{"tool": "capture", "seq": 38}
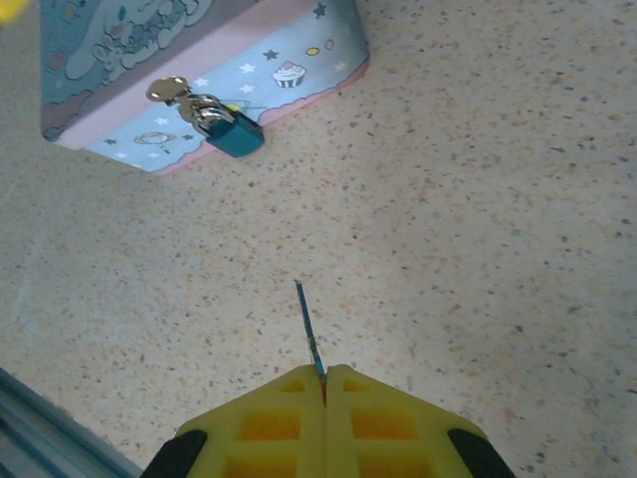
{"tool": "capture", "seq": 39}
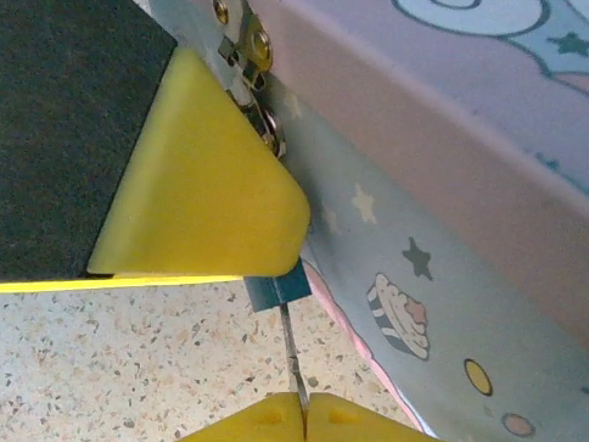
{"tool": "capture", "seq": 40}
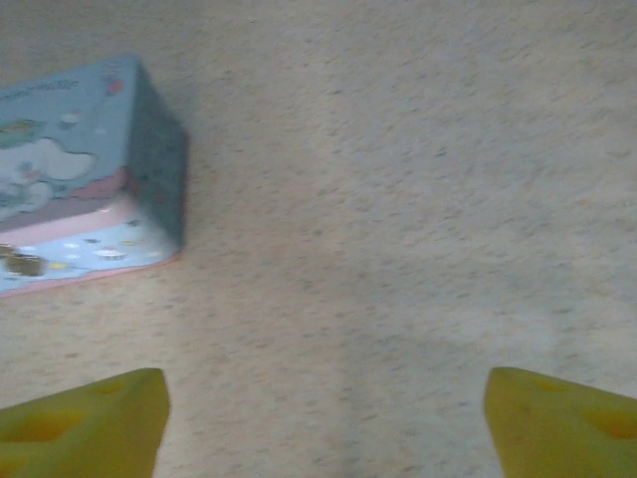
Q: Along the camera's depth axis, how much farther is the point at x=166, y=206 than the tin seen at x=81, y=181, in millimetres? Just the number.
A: 41
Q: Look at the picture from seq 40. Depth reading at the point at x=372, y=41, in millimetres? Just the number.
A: 335
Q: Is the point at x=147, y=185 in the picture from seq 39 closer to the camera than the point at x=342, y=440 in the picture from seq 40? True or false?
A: true
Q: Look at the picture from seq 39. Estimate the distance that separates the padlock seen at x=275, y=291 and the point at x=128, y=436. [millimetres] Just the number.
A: 115
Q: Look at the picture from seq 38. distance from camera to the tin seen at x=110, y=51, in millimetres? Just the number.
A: 194
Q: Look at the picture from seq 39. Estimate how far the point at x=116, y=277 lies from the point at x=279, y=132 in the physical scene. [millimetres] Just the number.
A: 45
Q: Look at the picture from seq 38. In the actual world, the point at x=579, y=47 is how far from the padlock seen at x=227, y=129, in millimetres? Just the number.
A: 170
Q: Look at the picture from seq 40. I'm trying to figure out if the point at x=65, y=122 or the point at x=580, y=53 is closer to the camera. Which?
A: point at x=65, y=122
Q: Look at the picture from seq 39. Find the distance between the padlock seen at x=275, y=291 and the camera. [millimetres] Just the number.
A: 93
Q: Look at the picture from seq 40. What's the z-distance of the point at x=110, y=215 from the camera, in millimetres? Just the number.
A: 211
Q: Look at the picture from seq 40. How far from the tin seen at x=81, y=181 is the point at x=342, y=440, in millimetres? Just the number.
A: 202
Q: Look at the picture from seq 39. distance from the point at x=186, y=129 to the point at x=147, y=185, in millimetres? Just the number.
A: 10
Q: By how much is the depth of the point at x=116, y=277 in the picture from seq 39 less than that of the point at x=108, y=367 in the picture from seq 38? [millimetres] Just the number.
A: 210
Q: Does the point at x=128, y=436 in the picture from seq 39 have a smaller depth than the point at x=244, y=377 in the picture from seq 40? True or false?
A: true
